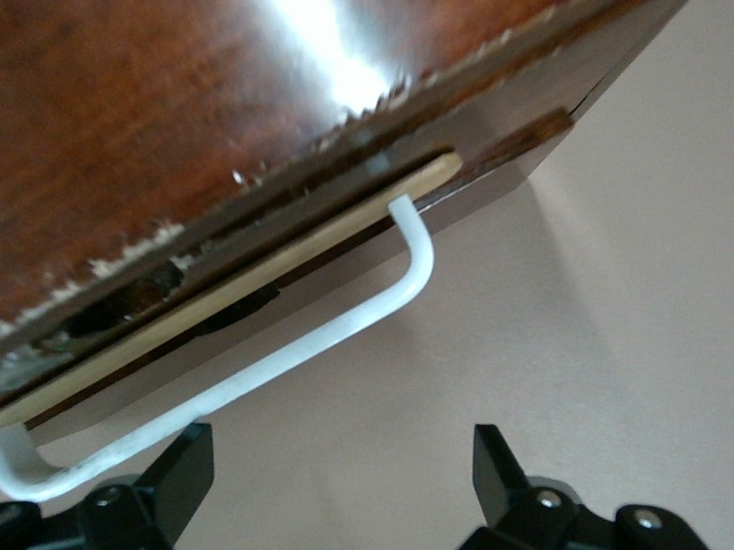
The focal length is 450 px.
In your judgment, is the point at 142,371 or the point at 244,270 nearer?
the point at 244,270

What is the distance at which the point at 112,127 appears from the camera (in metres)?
0.088

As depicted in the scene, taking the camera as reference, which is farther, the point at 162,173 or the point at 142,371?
the point at 142,371

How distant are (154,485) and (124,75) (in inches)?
3.84

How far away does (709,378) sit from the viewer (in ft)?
0.895

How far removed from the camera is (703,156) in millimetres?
280

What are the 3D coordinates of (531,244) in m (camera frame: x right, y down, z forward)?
(0.104, -0.023, 0.288)

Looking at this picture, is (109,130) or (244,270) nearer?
(109,130)

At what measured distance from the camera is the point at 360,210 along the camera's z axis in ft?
0.438

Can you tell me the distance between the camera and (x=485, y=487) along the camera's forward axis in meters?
0.134

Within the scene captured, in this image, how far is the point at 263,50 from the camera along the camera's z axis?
0.283 feet

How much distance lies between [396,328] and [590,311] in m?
0.124

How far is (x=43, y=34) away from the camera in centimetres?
9.0

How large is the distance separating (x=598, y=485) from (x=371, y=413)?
14.9 centimetres

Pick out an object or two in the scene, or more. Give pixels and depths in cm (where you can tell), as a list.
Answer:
- white loop handle (344,325)
- shallow light-wood drawer (229,299): 14.3 cm

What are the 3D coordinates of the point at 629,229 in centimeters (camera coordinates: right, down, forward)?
(16.5, -3.2, 28.2)

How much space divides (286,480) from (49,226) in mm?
250

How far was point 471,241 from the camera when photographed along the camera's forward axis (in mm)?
292
